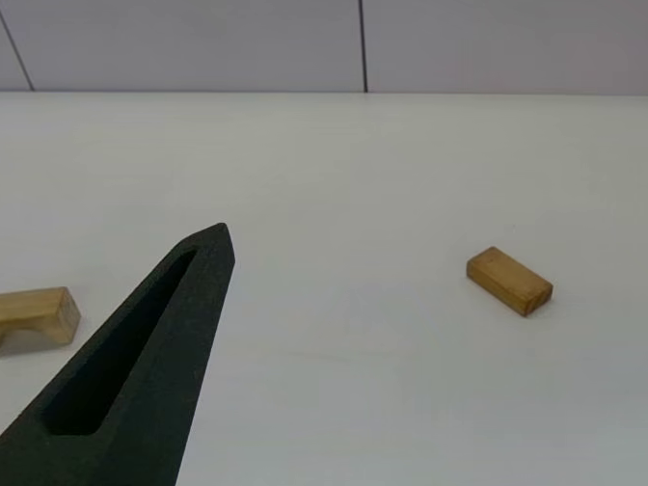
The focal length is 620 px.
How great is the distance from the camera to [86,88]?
76.4cm

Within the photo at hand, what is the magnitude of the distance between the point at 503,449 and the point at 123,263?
31.8 cm

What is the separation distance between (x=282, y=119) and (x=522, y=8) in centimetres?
27.4

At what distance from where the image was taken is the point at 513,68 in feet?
2.177

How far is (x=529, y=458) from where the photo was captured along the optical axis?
323 millimetres

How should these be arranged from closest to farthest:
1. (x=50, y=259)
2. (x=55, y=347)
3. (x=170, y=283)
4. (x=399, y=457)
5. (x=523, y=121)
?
1. (x=170, y=283)
2. (x=399, y=457)
3. (x=55, y=347)
4. (x=50, y=259)
5. (x=523, y=121)

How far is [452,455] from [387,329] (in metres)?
0.106

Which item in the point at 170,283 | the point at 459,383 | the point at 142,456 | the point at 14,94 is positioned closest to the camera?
the point at 142,456

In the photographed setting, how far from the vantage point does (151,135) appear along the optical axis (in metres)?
0.672

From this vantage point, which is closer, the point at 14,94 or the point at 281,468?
the point at 281,468

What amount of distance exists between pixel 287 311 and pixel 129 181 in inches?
9.61

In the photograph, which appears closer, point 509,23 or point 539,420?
point 539,420

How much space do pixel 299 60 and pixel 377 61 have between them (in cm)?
8.6

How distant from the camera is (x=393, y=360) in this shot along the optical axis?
1.287 feet

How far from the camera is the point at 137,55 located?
727 mm

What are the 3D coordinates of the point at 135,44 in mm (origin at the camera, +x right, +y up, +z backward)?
(-200, 214, -719)

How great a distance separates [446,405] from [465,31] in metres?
0.437

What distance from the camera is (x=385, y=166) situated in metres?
0.582

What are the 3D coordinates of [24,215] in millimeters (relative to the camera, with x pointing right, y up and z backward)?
(-250, 22, -569)

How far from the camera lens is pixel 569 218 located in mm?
493

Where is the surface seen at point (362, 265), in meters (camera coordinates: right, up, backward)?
(0.030, -0.017, -0.470)

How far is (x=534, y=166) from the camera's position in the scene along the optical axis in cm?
56.0

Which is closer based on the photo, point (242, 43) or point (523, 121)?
point (523, 121)
